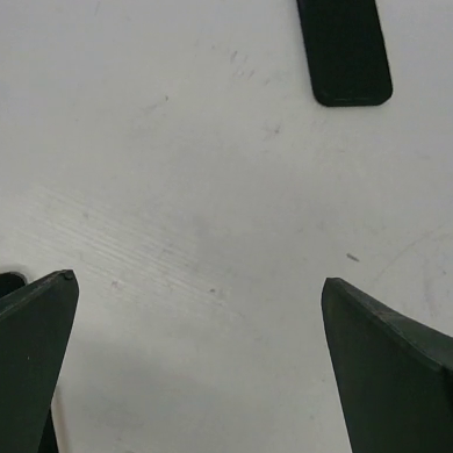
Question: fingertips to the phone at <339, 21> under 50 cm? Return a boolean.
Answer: true

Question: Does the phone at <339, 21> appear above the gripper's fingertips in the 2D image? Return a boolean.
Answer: true

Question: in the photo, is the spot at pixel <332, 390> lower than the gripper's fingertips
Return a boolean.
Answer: true

